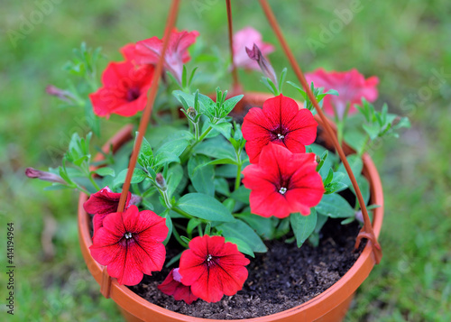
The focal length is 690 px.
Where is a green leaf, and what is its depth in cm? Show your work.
Position in the image: (205, 207)
Edges: (179, 199), (234, 218)
Size in the image = √((234 − 179)² + (218 − 199)²) = 58 px
True size ≈ 5.0 cm
Depth = focal length × true size ÷ size in the image = 690 × 5.0 ÷ 58 = 59.5 cm
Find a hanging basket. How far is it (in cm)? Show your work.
Position in the image: (303, 312)
Edges: (87, 261), (373, 258)
Size in the image = √((373 − 87)² + (261 − 258)²) = 286 px
True size ≈ 24.5 cm
Depth = focal length × true size ÷ size in the image = 690 × 24.5 ÷ 286 = 59.1 cm
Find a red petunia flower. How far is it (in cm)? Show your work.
Position in the image: (283, 182)
Edges: (243, 181), (322, 183)
Size in the image = √((322 − 243)² + (183 − 181)²) = 79 px
True size ≈ 6.2 cm
Depth = focal length × true size ÷ size in the image = 690 × 6.2 ÷ 79 = 54.2 cm
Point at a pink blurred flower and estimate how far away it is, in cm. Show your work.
Position in the image: (156, 48)
Edges: (123, 54), (195, 41)
Size in the image = √((195 − 123)² + (54 − 41)²) = 73 px
True size ≈ 6.7 cm
Depth = focal length × true size ÷ size in the image = 690 × 6.7 ÷ 73 = 63.3 cm
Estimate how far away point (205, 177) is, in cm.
63.2
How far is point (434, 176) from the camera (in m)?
0.836
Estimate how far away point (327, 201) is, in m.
0.636
